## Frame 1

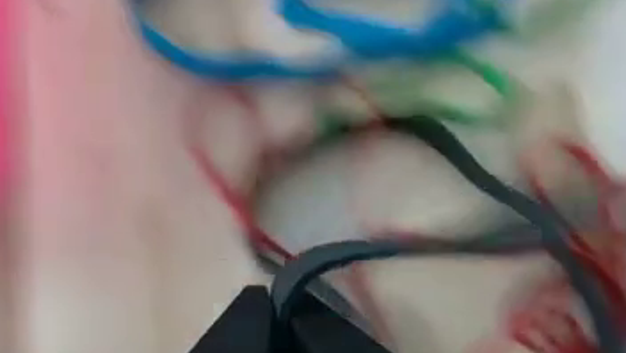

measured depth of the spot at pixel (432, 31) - 234 millimeters
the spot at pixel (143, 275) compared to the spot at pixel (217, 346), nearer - The spot at pixel (217, 346)
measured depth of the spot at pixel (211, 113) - 227 millimeters
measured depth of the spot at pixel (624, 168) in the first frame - 214 millimeters
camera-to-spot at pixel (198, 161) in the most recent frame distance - 219 millimeters
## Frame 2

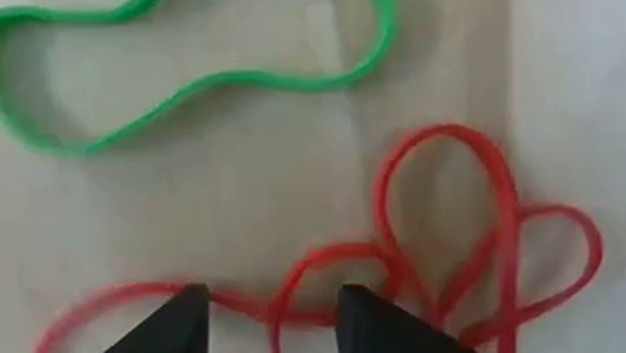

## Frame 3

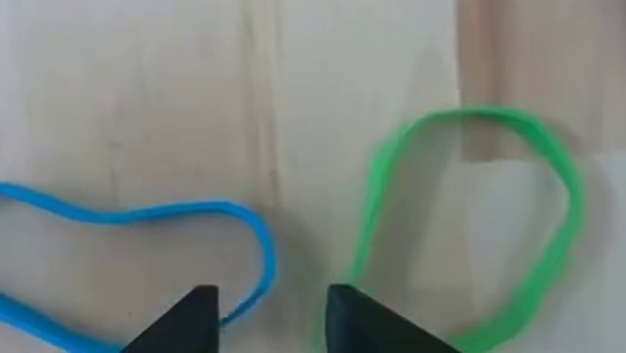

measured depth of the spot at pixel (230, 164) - 114 millimeters
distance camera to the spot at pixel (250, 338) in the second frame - 109 millimeters
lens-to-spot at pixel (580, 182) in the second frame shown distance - 114 millimeters
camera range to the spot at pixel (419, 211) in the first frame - 209 millimeters
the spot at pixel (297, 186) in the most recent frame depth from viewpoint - 117 millimeters
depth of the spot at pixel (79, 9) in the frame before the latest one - 96 millimeters
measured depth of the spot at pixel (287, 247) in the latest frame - 117 millimeters
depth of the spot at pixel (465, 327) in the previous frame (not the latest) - 115 millimeters
